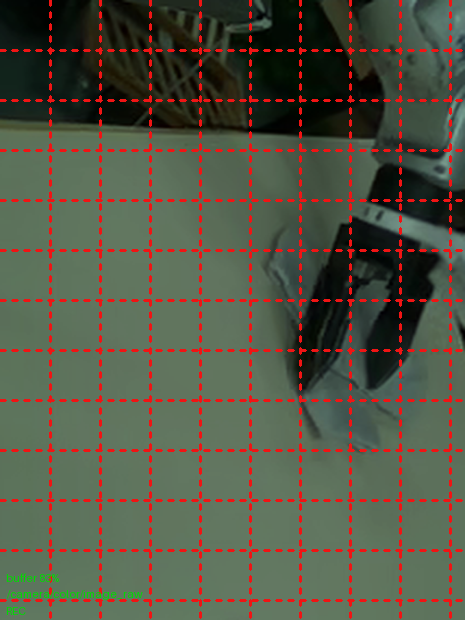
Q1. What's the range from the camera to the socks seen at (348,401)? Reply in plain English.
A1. 0.507 m or so.

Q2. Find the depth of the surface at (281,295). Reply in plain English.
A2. It's roughly 0.497 m from the lens.

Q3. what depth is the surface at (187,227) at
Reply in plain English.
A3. About 0.444 m from the camera.

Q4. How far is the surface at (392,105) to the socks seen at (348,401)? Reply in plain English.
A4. Approximately 0.175 m.

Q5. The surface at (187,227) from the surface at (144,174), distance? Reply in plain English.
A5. I'd say 0.036 m.

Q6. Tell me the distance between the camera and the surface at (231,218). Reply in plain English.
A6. It's about 0.480 m away.

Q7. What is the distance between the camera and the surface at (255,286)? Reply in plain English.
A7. Maybe 0.480 m.

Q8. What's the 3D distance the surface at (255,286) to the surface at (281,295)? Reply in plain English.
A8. Best guess: 0.024 m.

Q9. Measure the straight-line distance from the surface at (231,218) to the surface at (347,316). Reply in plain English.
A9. It's about 0.085 m.

